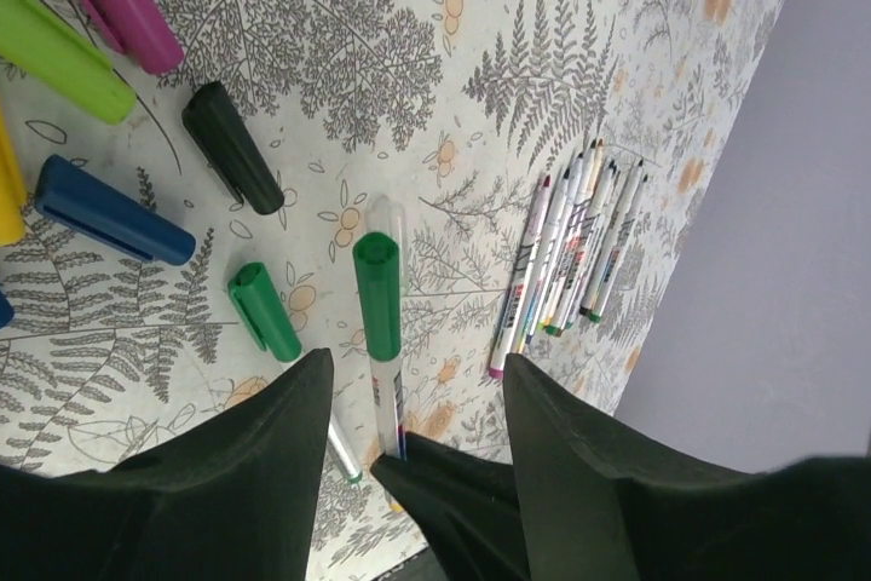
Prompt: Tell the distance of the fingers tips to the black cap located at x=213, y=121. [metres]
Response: 0.088 metres

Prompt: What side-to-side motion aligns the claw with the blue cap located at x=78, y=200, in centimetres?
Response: 8.2 centimetres to the left

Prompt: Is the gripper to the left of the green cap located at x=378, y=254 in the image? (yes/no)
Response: no

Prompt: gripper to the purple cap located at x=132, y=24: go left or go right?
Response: left

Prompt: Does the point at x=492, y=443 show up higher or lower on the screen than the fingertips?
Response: lower

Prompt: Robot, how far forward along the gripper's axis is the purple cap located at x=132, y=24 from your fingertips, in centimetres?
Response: 4.3 centimetres

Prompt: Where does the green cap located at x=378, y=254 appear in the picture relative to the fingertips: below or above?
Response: above

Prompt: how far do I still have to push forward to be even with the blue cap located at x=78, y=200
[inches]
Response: 0.6 inches

